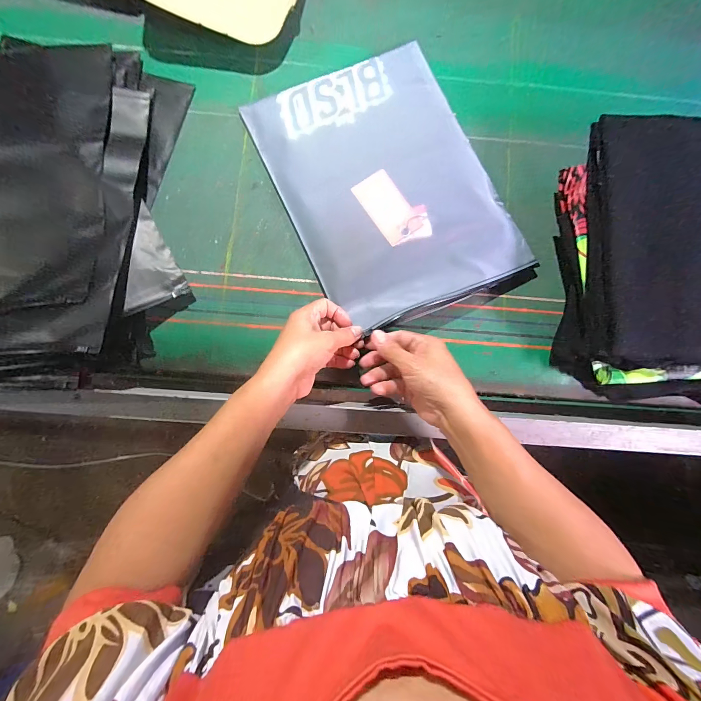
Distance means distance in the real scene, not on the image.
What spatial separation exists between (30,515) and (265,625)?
279 mm

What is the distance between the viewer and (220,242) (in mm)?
404

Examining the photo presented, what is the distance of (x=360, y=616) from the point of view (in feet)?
0.682

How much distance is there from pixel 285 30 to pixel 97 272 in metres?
0.409

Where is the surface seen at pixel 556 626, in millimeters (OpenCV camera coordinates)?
(125, 168, 196)

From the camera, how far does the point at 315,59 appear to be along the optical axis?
17.89 inches

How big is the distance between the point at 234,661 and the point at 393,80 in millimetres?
600

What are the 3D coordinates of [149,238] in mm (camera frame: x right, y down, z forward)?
(-237, -132, 378)

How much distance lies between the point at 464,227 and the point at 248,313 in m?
0.289

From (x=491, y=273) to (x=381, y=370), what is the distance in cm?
17.9

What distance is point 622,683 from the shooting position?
17.0 cm

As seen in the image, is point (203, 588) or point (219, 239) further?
point (219, 239)

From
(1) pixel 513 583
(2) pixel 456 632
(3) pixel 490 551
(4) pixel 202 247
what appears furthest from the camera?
(4) pixel 202 247

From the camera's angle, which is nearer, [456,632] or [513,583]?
[456,632]

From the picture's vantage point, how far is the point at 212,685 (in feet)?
0.604

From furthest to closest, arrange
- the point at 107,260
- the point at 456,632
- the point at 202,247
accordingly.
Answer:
1. the point at 202,247
2. the point at 107,260
3. the point at 456,632

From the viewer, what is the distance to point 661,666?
19.2 centimetres

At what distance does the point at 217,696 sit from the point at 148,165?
1.682ft

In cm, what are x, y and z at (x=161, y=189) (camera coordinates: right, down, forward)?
(-23.8, -20.2, 40.5)

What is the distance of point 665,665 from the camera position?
0.190m

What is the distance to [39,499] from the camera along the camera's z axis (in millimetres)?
318

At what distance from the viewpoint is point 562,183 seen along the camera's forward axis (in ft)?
1.316

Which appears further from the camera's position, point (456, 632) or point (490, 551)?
point (490, 551)
